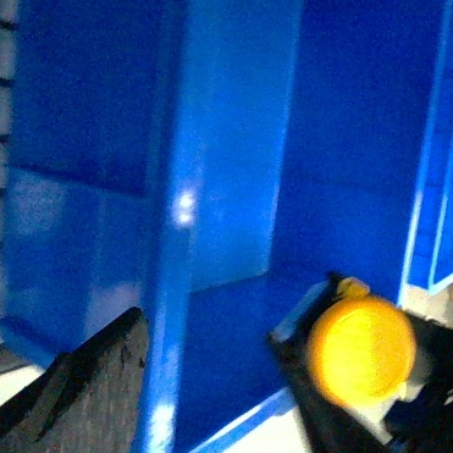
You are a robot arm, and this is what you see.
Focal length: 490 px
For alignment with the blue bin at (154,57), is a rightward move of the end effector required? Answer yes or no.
no
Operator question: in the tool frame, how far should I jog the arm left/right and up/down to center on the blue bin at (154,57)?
70 mm left, then 24 mm up
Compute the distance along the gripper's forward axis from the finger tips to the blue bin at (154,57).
139 mm
